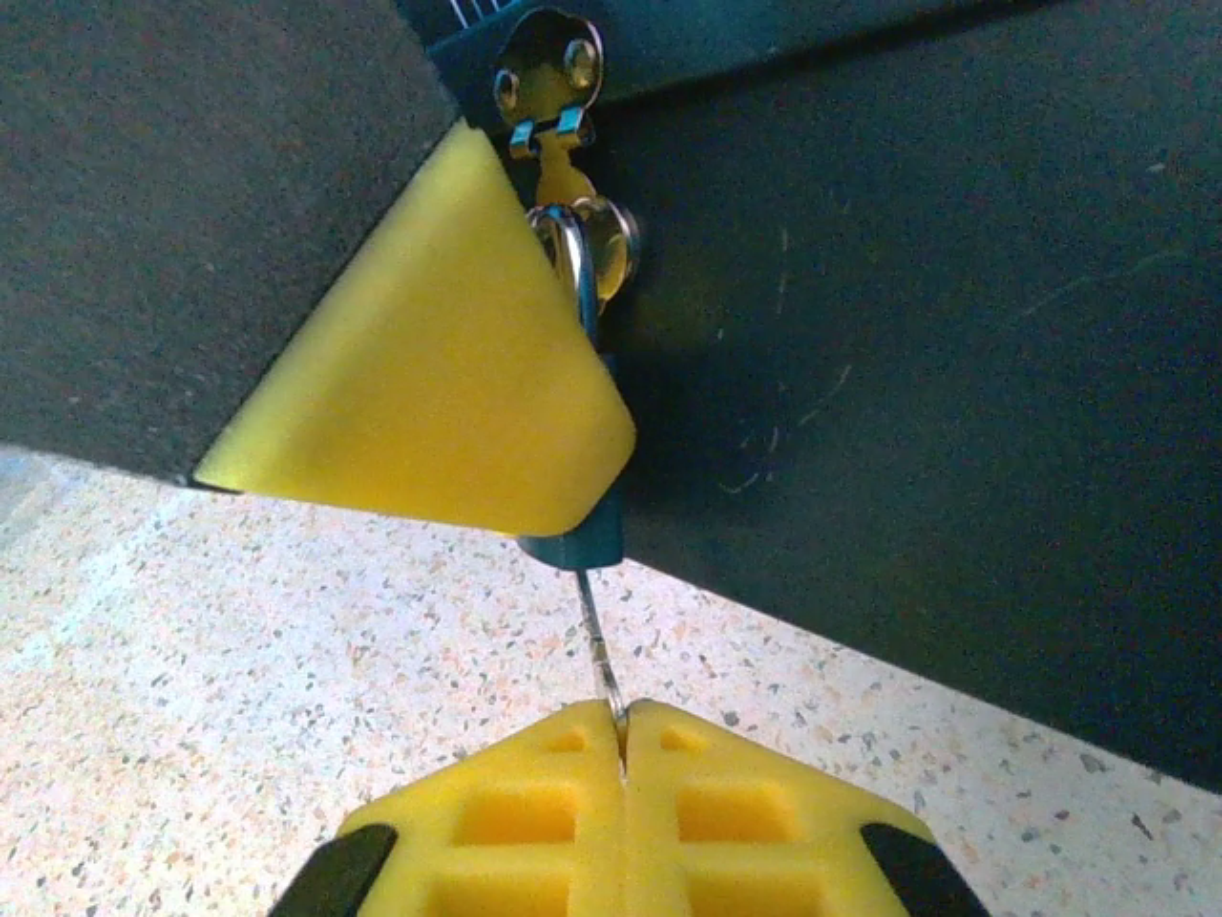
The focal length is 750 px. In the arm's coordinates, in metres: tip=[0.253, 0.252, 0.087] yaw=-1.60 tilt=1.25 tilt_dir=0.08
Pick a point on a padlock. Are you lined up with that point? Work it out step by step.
Padlock: at (589, 541)
Spot straight below the gripper: (625, 743)
Offset right in the picture ≈ 0.004 m
Offset up in the picture ≈ 0.013 m
Picture right, in the arm's axes = (cos(yaw), sin(yaw)) = (cos(-1.60), sin(-1.60)) = (-0.029, -1.000)
Picture up, in the arm's axes = (-sin(yaw), cos(yaw)) = (1.000, -0.029)
Move = offset right × picture right + offset up × picture up = 0.004 × (-0.029, -1.000) + 0.013 × (1.000, -0.029) = (0.013, -0.004) m
New position = tip + move = (0.253, 0.252) + (0.013, -0.004) = (0.266, 0.248) m
Distance to move = √(0.013² + (-0.004)²) = 0.014 m
Lined up (within 0.02 m)? 0.014 < 0.02, so yes
